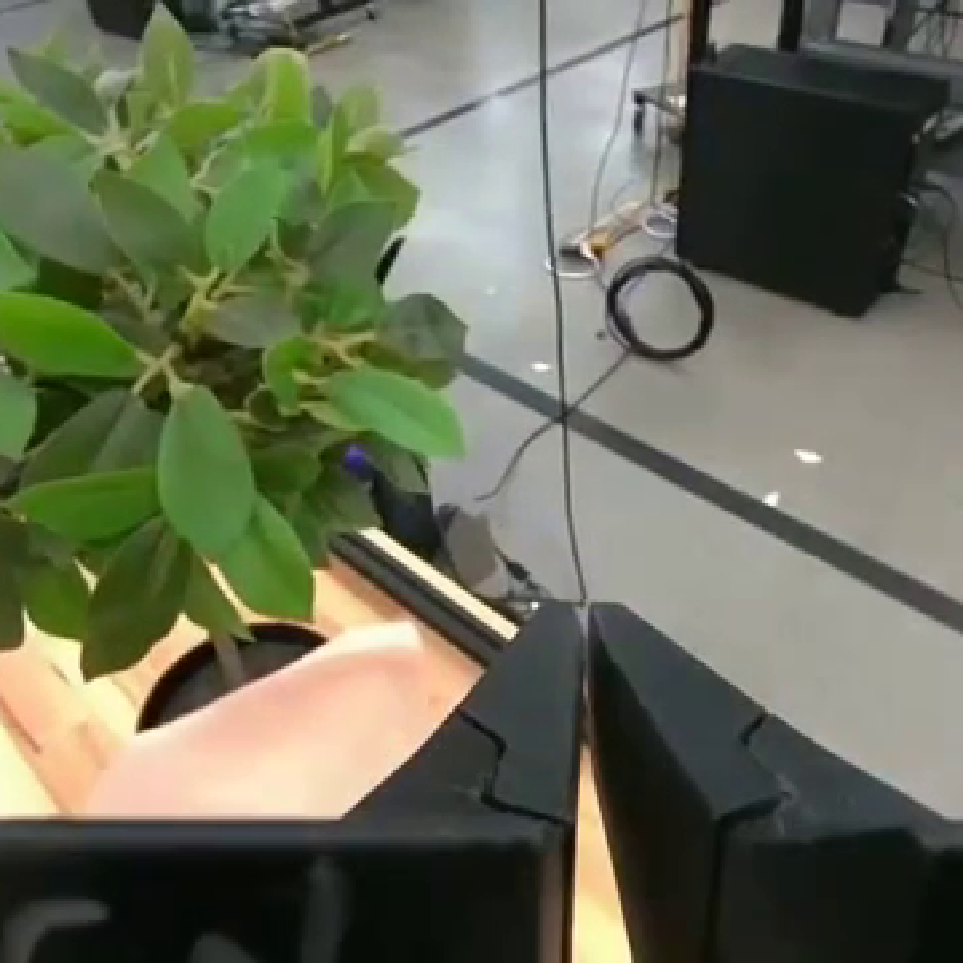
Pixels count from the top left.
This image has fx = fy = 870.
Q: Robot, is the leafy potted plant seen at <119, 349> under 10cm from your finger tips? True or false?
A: False.
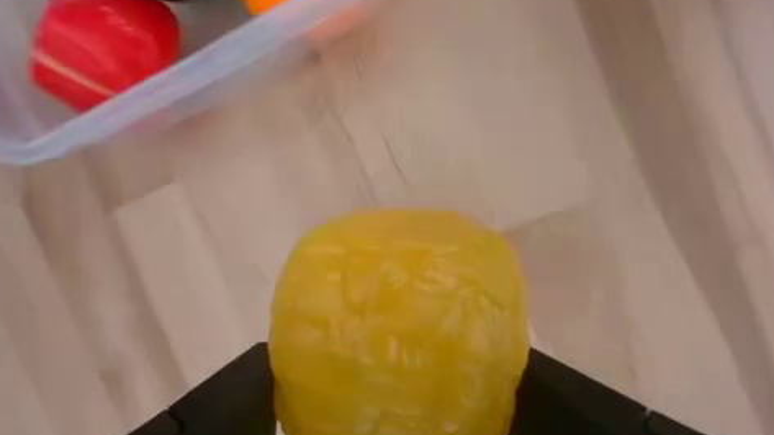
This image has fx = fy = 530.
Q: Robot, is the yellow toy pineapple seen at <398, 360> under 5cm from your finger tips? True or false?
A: True.
